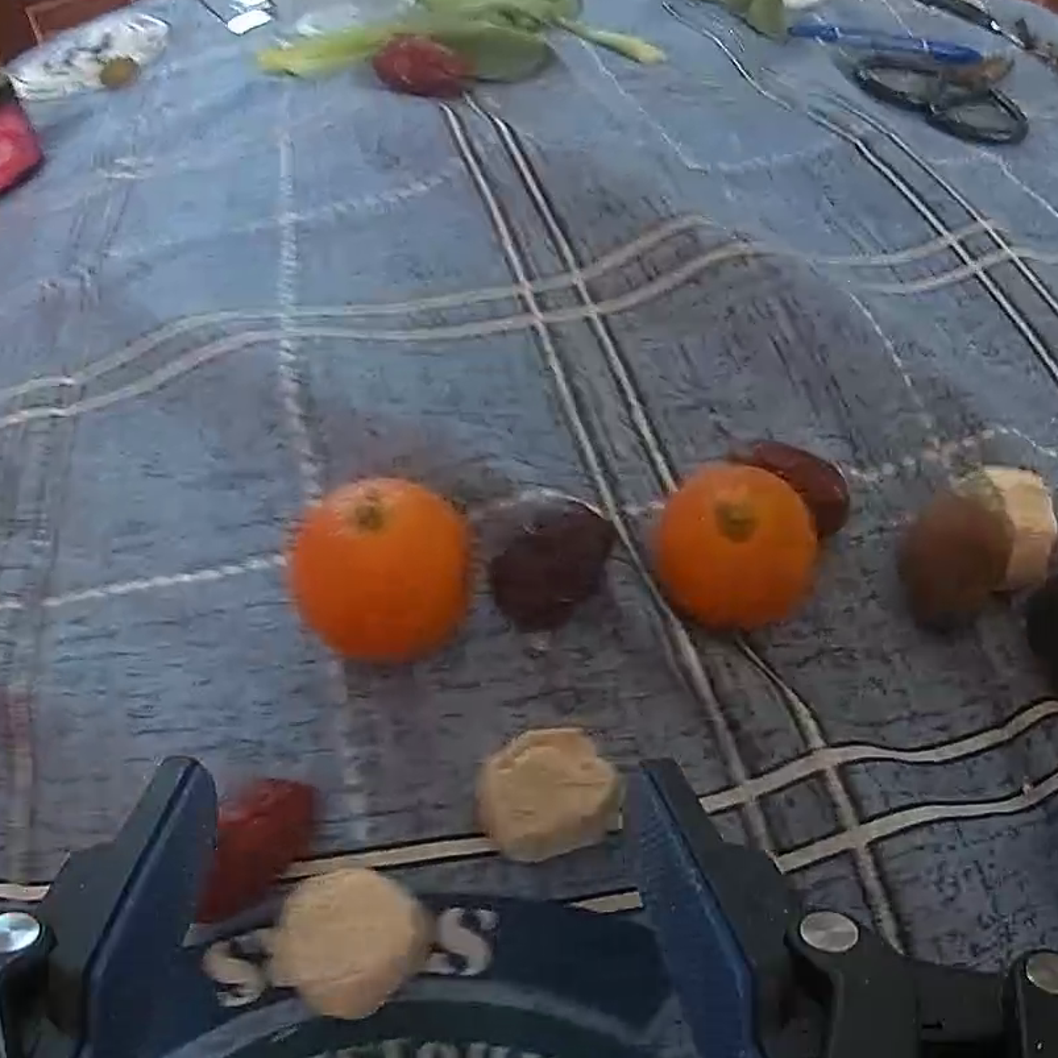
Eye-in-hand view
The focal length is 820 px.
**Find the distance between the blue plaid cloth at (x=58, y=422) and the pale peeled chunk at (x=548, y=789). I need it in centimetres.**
Around 17.3 centimetres, point to point.

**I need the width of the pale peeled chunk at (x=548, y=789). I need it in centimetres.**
Close to 2.3 centimetres.

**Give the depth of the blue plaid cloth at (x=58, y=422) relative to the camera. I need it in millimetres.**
Close to 218 millimetres.

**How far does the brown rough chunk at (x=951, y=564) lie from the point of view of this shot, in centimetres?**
Roughly 13.5 centimetres from the viewpoint.

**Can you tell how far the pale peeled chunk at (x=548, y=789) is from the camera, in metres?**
About 0.128 metres from the camera.

